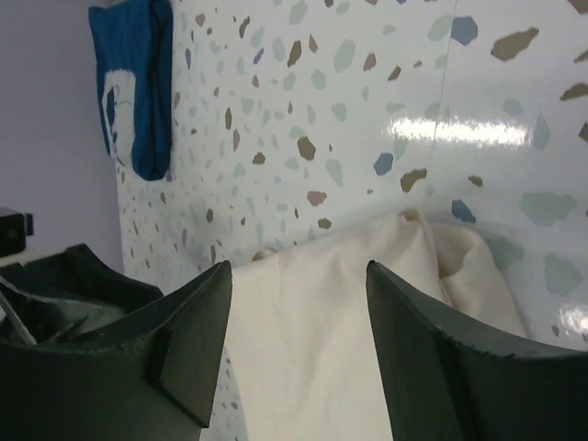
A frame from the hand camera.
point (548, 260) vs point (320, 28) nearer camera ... Point (548, 260)
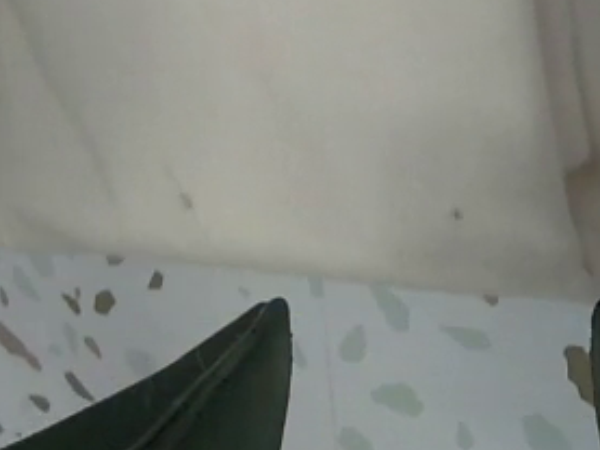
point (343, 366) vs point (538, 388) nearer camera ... Point (538, 388)
